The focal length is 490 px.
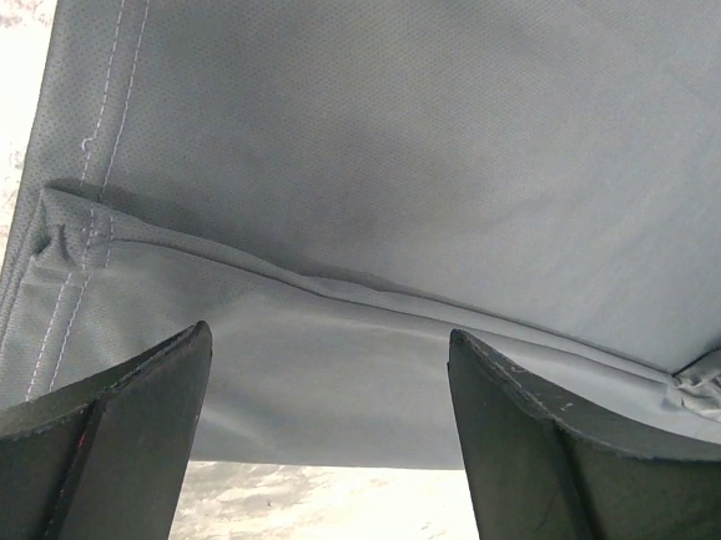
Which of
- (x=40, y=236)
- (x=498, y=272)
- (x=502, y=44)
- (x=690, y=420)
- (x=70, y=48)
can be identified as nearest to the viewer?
(x=70, y=48)

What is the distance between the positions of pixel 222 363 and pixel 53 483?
13.3cm

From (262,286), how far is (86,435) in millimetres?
112

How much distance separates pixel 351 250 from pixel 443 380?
105 millimetres

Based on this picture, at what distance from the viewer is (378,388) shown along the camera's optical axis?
245 mm

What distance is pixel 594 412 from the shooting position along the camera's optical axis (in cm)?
8.6

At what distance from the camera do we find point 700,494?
4.8cm

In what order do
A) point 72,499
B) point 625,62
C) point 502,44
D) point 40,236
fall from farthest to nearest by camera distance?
point 625,62, point 502,44, point 40,236, point 72,499

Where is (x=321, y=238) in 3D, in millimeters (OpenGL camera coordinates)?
(-15, 12, -187)

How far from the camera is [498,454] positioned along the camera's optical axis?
0.102 m

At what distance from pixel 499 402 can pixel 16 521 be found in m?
0.084

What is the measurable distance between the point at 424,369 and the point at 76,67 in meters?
0.193

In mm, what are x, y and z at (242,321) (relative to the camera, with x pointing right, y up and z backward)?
(-47, -21, -194)

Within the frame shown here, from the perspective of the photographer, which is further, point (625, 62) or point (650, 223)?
point (650, 223)

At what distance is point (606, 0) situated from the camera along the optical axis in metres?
0.176

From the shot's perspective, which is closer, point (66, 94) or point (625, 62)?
point (66, 94)

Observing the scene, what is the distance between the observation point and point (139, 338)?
182 mm

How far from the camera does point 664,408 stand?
0.362 m

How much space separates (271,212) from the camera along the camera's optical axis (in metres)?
0.174

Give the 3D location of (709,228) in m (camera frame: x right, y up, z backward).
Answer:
(0.190, 0.022, -0.269)

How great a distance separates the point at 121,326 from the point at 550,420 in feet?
0.503

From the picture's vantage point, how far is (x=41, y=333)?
0.549ft
